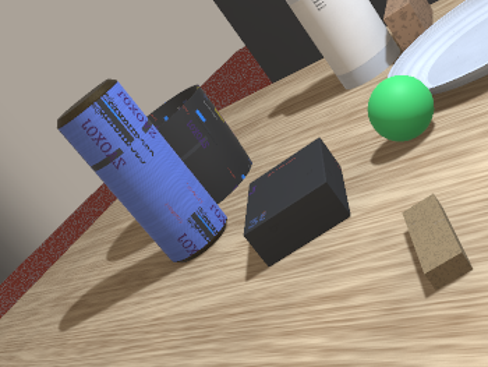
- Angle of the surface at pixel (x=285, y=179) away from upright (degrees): 90
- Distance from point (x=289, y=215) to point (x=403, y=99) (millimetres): 95
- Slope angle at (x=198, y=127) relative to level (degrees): 89
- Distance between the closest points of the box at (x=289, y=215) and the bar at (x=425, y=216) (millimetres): 60
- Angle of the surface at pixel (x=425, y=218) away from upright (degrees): 90
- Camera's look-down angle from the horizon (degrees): 16
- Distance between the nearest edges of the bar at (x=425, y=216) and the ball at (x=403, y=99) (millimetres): 88
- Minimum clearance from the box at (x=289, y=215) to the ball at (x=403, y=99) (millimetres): 34
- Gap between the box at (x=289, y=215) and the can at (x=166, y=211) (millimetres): 45
